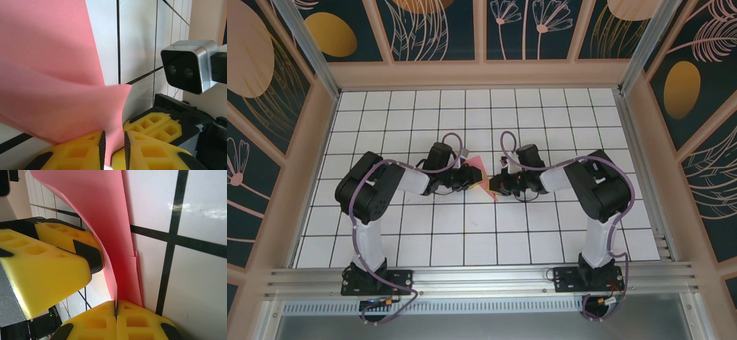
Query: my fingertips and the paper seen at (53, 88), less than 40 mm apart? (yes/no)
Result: no
